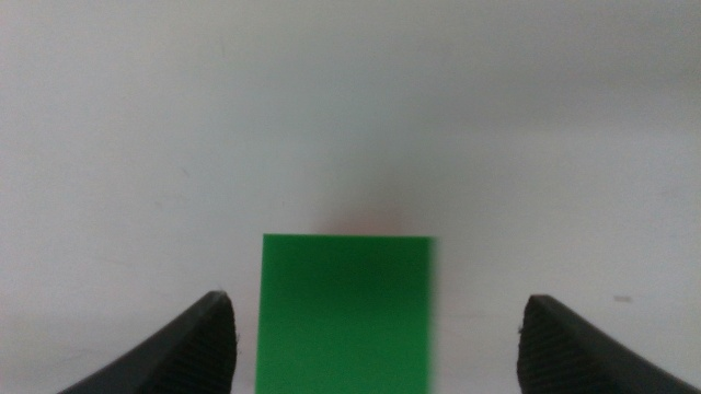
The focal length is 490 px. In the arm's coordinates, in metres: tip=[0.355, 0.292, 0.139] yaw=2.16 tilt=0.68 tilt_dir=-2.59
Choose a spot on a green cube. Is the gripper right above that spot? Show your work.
Green cube: at (345, 312)
Where the gripper would land: (368, 338)
Error right in the picture ≈ -0.006 m
Error up in the picture ≈ 0.007 m
Picture right, in the arm's axes = (cos(yaw), sin(yaw)) = (cos(2.16), sin(2.16)) = (-0.556, 0.831)
Picture up, in the arm's axes = (-sin(yaw), cos(yaw)) = (-0.831, -0.556)
Move = error right × picture right + error up × picture up = -0.006 × (-0.556, 0.831) + 0.007 × (-0.831, -0.556) = (-0.002, -0.009) m
New position = tip + move = (0.355, 0.292) + (-0.002, -0.009) = (0.353, 0.283) m
Distance to move = √((-0.002)² + (-0.009)²) = 0.009 m
Lined up (within 0.02 m)? 0.009 < 0.02, so yes
